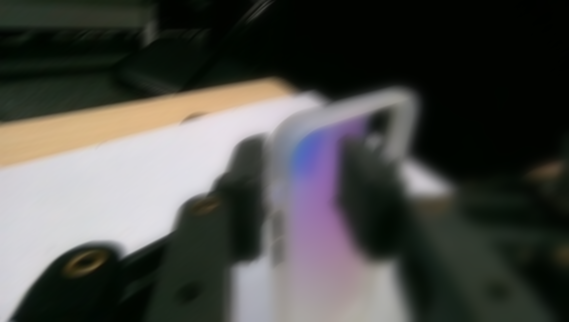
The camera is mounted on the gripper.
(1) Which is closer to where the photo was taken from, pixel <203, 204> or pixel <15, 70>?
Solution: Pixel <203, 204>
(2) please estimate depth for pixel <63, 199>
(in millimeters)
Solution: About 269mm
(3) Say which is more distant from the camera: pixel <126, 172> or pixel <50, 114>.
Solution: Pixel <50, 114>
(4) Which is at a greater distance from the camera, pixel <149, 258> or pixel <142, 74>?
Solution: Pixel <142, 74>
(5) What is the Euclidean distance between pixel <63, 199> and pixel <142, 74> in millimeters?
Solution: About 714mm
